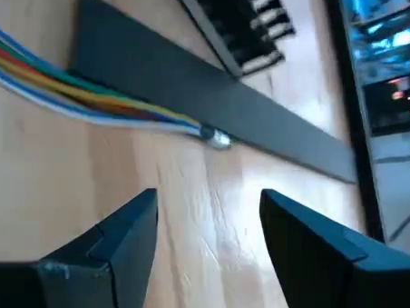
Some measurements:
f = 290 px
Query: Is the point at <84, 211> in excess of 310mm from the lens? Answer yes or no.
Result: No
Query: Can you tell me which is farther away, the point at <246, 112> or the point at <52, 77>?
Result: The point at <246, 112>
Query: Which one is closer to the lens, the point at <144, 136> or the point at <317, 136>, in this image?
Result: The point at <144, 136>
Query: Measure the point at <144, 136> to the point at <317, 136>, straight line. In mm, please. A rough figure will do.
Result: Around 243mm
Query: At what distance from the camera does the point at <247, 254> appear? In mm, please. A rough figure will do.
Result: Around 245mm
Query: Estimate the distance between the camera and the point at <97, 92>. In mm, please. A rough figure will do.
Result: Around 163mm
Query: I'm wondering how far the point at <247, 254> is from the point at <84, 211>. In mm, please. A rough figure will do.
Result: Around 146mm
